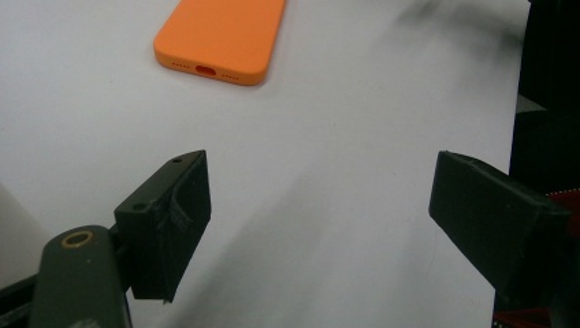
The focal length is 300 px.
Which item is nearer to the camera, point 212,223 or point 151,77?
point 212,223

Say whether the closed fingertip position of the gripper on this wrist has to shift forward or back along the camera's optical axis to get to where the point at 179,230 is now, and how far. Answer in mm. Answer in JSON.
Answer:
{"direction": "back", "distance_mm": 37}

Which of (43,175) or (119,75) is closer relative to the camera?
(43,175)

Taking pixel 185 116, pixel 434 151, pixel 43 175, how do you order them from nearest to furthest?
pixel 43 175
pixel 185 116
pixel 434 151

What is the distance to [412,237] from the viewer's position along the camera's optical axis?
6.16 inches

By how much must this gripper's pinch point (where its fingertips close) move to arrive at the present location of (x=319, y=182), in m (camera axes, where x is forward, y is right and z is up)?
(0.052, 0.006, -0.004)

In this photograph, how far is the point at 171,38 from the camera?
0.630 feet

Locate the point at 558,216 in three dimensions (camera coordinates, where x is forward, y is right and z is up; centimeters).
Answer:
(6.4, 5.9, -1.2)

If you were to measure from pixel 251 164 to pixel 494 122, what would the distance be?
0.637 feet

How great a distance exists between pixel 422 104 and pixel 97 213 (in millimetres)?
218

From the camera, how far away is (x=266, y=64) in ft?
0.646

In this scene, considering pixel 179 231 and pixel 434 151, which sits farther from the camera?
pixel 434 151

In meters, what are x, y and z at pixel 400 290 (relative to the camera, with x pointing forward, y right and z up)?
(0.139, 0.053, -0.060)

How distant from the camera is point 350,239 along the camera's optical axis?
0.149 metres

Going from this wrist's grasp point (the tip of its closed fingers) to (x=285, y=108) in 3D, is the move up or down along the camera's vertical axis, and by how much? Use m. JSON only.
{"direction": "up", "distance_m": 0.042}

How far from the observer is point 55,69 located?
6.87 inches

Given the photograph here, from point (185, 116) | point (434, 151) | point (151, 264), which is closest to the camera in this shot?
point (151, 264)

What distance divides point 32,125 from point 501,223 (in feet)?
0.667

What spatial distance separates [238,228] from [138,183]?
5.3 cm

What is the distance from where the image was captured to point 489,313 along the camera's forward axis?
0.140 m

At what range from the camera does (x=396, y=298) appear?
13.6cm

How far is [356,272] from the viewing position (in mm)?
139

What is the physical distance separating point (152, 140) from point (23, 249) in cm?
7.1

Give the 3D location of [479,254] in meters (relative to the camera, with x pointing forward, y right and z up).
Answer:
(0.081, 0.052, -0.025)

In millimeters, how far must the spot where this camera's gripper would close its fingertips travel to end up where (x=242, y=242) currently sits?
50

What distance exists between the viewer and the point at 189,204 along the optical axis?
82 mm

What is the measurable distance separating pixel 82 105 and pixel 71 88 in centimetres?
1.6
